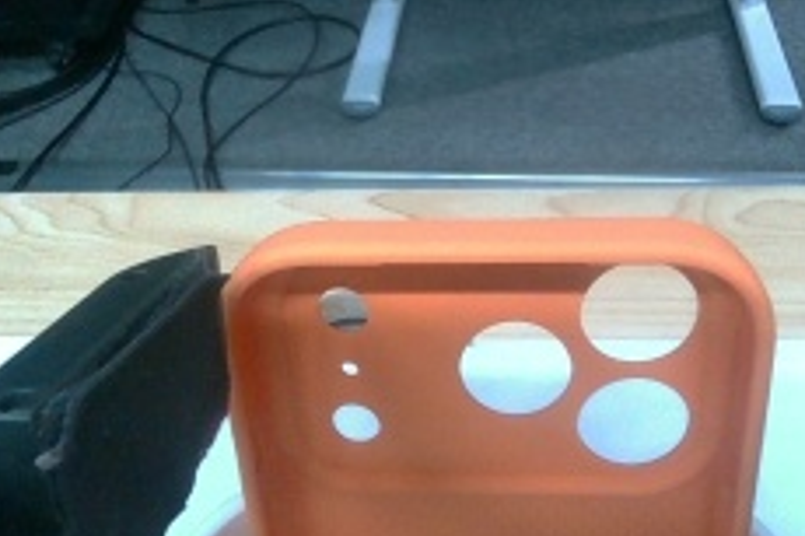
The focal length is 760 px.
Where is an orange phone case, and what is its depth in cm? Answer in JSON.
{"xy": [498, 527], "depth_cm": 10.9}
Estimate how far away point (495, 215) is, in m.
0.33
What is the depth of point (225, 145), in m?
1.36
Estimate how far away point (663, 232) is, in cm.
8.7
